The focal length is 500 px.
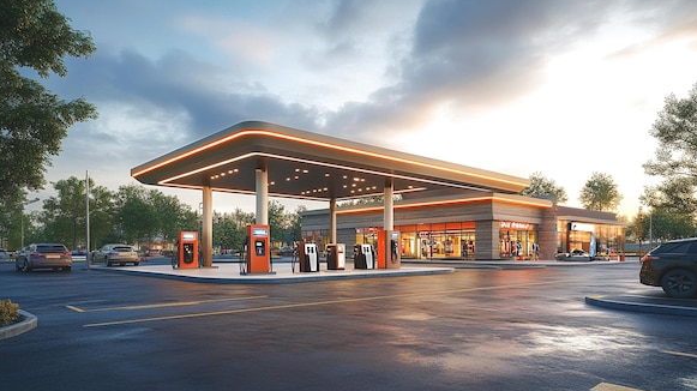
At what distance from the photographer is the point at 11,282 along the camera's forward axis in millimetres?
21008

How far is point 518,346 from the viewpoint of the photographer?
738 cm

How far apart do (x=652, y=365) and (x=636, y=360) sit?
0.26 meters

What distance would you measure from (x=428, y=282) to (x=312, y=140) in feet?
25.7

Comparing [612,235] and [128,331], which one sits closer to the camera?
[128,331]

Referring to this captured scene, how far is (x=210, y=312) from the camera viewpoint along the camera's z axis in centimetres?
1121

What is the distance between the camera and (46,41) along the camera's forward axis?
10090 mm

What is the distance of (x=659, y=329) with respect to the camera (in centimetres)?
898

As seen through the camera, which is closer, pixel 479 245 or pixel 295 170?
pixel 295 170

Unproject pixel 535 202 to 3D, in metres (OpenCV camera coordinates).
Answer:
(18.48, 0.65, 49.05)

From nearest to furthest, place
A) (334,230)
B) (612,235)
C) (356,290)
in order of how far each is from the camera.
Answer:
(356,290)
(334,230)
(612,235)

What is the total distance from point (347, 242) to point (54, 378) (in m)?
52.4

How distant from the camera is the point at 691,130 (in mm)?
44073

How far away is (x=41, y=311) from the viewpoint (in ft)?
38.0

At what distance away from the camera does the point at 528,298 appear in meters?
14.3

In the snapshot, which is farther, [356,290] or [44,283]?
[44,283]

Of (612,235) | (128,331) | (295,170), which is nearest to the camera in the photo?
(128,331)

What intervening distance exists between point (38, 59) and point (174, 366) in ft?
24.8

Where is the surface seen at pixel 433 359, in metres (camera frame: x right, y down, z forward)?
(1.12, 2.16, 6.53)

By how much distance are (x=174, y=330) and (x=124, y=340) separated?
103cm

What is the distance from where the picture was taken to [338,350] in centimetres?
708

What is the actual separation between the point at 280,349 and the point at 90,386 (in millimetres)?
2570

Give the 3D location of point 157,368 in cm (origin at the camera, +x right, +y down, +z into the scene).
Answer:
(-234, 213, 609)
